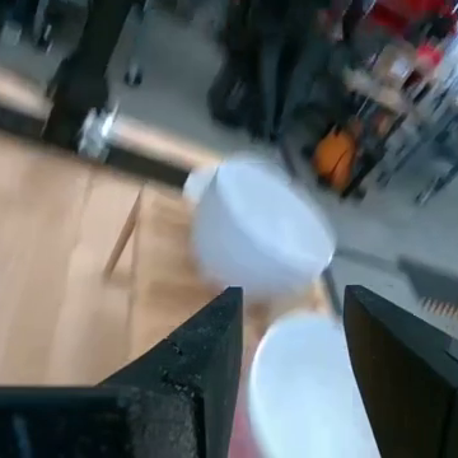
Q1. Looking down the gripper's axis, how far ahead of the tips is the white bowl at (263, 241)?
(a) 2.7 centimeters
(b) 24.7 centimeters
(c) 5.6 centimeters
(d) 11.8 centimeters
A1. (b) 24.7 centimeters

Q2. is it lined up with the white bowl at (263, 241) within 3.4 centimeters or not
(a) No
(b) Yes
A2. (a) No

